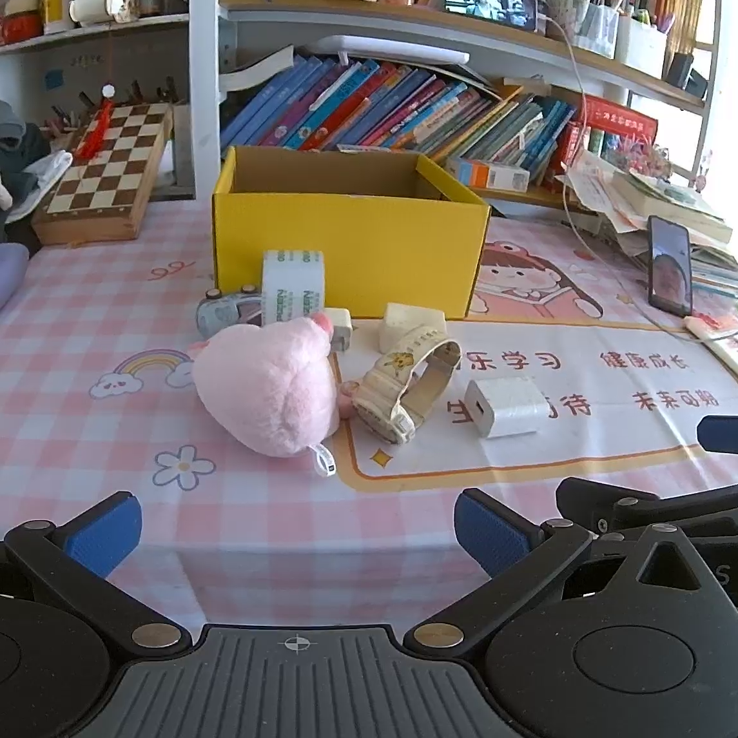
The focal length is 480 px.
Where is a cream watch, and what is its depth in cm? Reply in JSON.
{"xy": [392, 406], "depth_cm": 27.8}
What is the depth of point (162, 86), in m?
0.807
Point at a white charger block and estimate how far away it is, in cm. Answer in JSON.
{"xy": [503, 406], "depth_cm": 31.1}
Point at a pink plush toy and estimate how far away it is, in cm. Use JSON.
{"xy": [267, 383], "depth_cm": 26.1}
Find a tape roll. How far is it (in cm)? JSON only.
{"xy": [292, 275], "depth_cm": 33.9}
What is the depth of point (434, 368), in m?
0.334
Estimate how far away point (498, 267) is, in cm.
55.6
